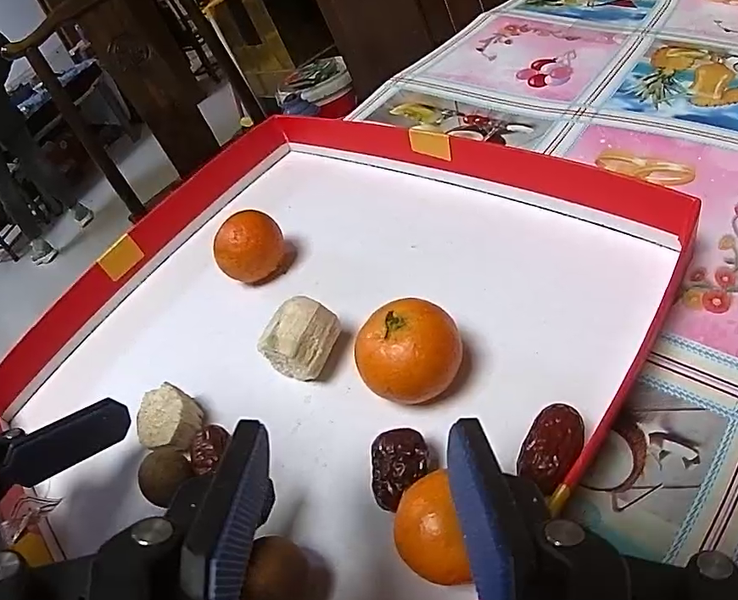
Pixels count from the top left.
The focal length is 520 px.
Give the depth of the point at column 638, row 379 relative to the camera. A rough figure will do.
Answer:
0.15 m
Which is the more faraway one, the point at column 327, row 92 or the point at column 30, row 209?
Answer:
The point at column 30, row 209
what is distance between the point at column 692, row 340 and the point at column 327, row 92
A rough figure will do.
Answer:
1.69 m
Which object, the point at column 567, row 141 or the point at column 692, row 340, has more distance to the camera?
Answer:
The point at column 567, row 141
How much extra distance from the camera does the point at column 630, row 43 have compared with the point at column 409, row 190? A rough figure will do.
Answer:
0.06 m
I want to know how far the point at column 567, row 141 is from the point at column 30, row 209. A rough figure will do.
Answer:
2.94 m
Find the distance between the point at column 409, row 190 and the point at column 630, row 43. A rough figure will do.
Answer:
0.23 m
